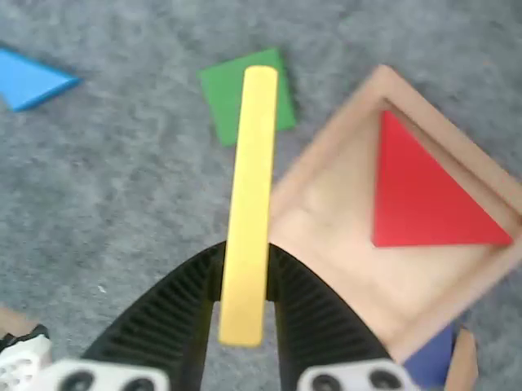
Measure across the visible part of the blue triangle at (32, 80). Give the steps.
Actual span ≈ 2.5 cm
Endpoints: (21, 110), (40, 63)
Apparent span = √((40 - 21)² + (110 - 63)²) = 51 px
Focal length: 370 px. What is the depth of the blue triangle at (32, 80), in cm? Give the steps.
Distance from the camera = focal length × actual span / apparent span = 370 × 2.5 / 51 = 18.1 cm
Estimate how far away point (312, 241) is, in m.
0.202
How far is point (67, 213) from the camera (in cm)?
20.3
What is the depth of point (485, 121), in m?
0.182
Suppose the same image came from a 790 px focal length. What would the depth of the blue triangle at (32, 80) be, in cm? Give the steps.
Distance from the camera = focal length × actual span / apparent span = 790 × 2.5 / 51 = 38.7 cm
